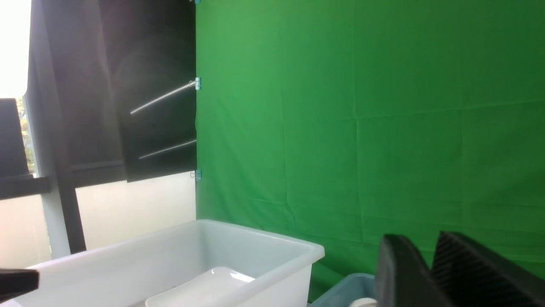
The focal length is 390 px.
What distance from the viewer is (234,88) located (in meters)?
0.984

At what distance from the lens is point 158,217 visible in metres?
1.334

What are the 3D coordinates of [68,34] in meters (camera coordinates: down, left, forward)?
(-0.402, 0.676, 1.236)

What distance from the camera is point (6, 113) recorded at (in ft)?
4.505

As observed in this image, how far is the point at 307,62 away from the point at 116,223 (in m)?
0.967

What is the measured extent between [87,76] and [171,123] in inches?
11.91

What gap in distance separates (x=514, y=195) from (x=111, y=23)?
1.197m

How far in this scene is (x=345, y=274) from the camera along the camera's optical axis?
0.816 metres

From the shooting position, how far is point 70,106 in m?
1.267

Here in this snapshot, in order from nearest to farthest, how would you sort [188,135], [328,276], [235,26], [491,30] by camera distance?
[491,30] → [328,276] → [235,26] → [188,135]

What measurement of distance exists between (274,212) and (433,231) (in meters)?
0.365

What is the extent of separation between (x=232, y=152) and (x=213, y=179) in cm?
10.4

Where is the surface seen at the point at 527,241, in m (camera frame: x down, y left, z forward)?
(0.128, -0.390, 0.612)

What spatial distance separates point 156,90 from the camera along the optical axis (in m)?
1.247

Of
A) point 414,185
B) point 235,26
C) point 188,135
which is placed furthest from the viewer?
point 188,135

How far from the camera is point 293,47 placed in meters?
0.857

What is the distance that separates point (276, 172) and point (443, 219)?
37.8 centimetres

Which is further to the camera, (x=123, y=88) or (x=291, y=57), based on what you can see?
(x=123, y=88)

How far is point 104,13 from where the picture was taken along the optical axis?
1225 millimetres

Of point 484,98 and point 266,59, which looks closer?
point 484,98

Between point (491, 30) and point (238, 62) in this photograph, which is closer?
point (491, 30)

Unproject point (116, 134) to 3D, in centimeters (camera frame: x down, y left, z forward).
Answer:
(-8.6, 53.4, 126.1)

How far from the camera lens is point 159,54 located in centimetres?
123.5
